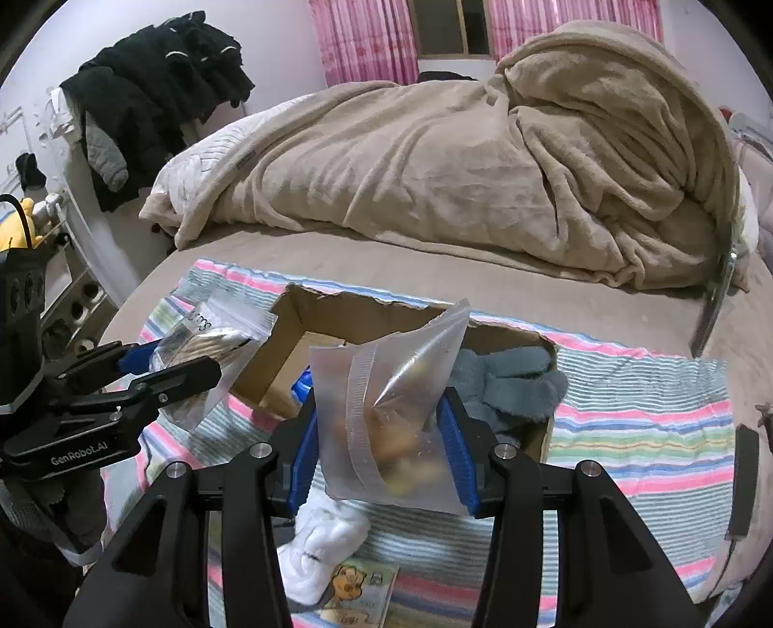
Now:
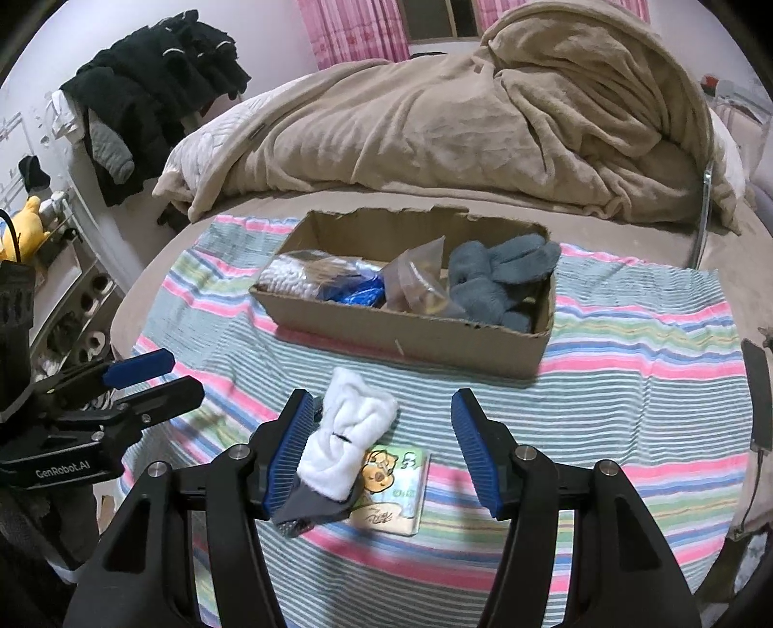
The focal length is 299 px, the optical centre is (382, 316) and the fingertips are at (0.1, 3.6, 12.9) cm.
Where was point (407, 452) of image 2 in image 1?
[376, 571]
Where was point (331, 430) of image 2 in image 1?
[303, 551]
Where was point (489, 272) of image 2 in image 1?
[482, 390]
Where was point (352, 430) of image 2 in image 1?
[323, 552]
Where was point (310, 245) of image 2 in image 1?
[290, 319]
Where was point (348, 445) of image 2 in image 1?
[318, 563]
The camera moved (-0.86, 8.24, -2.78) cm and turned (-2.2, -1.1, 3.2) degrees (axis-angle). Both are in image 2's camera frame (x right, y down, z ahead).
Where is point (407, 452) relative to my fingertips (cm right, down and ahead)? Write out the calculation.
In image 1: (376, 571)
Lens distortion: too large to triangulate
Depth by eye ≈ 19.0 cm
Right of the camera ≈ 1.8 cm
Down from the camera ≈ 9.3 cm
From the fingertips = (right, down, depth) − fingertips = (1.8, 9.3, 19.0) − (0.1, 3.6, 12.9) = (1.7, 5.7, 6.1) cm
Between the fingers? no
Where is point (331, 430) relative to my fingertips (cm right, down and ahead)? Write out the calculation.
In image 1: (303, 551)
Lens distortion: too large to triangulate
Depth by eye ≈ 19.0 cm
Right of the camera ≈ -3.4 cm
Down from the camera ≈ 7.7 cm
From the fingertips = (right, down, depth) − fingertips = (-3.4, 7.7, 19.0) − (0.1, 3.6, 12.9) = (-3.5, 4.1, 6.1) cm
Between the fingers? no
